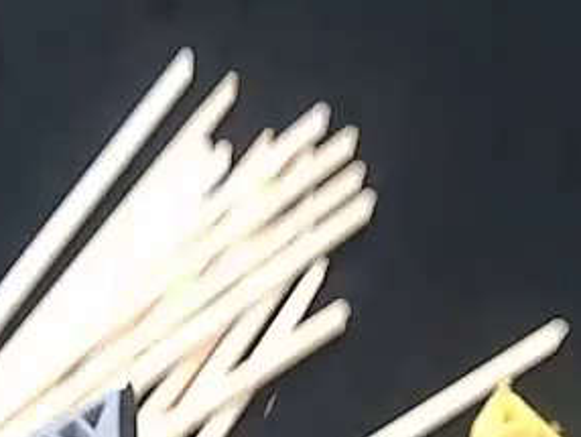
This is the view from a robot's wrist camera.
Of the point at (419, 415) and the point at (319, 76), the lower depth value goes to the point at (419, 415).
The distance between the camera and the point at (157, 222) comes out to 26.3 cm.
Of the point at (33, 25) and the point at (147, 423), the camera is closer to the point at (147, 423).
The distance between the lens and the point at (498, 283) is 28.0 cm.
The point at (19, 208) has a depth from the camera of 25.9 cm.
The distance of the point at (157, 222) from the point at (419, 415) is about 8.9 cm.
